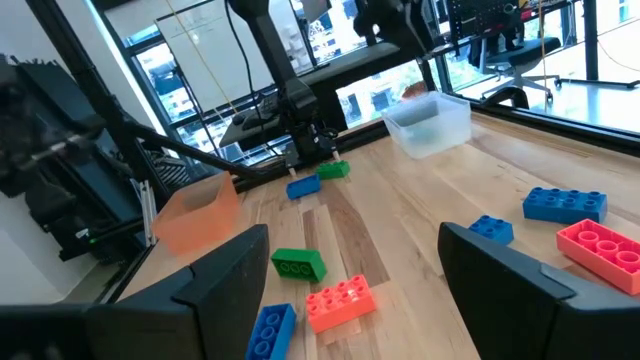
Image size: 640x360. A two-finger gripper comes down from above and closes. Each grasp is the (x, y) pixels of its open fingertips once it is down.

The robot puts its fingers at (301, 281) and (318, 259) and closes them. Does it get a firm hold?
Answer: Yes

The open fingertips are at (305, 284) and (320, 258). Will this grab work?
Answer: Yes

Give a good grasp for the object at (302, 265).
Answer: [[273, 272], [325, 276]]

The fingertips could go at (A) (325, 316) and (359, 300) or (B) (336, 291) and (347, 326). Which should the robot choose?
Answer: B

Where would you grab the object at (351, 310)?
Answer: [[303, 325], [379, 291]]

